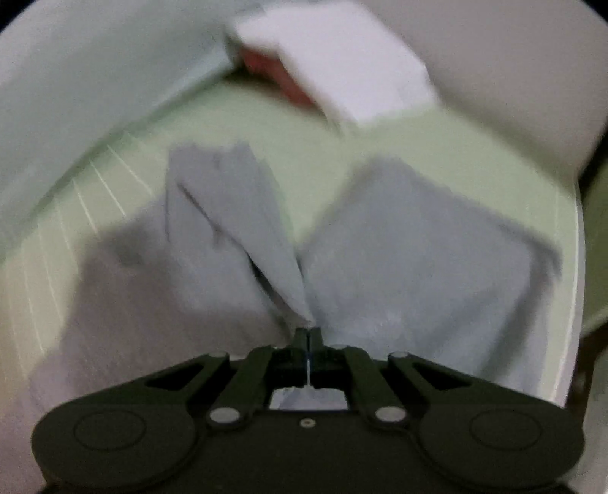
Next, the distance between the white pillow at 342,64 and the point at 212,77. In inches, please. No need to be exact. 11 inches
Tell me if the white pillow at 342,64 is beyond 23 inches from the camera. nope
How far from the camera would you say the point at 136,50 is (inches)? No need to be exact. 10 inches
